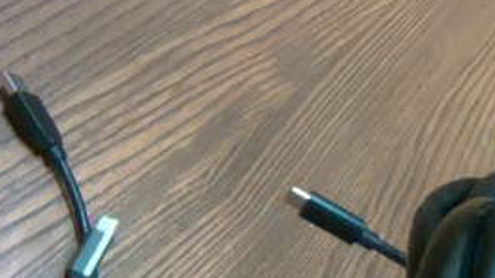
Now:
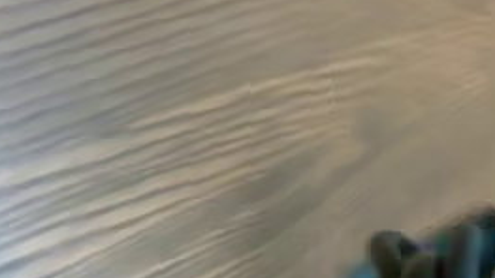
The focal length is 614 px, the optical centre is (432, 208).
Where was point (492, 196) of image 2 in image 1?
[447, 97]
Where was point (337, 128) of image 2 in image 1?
[257, 74]
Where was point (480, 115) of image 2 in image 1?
[411, 23]
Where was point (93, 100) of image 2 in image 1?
out of view
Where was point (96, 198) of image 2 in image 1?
[13, 207]
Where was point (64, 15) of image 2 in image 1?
out of view
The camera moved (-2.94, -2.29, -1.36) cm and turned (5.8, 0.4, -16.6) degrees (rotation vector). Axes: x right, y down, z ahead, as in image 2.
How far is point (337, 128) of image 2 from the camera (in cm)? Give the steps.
Match in image 1: (257, 74)
Lens distortion: small
Corrected for the turn = (257, 74) rotated by (-5.8, -0.4, 16.6) degrees = (292, 93)
Shift in x = 292 - 337 = -45 px
Pixels from centre = 292 - 432 = -140 px
Depth = (focal length · move right - pixels from centre · move ahead) / shift = (614 · (-2.94) - (-140) · (-1.36)) / (-45) = (-1805.16 - 190.4) / (-45) = -1995.56 / (-45) = 44.3 cm
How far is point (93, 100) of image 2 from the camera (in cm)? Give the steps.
Match in image 1: out of view, so can't triangulate
Depth by eye ≈ 30.1 cm
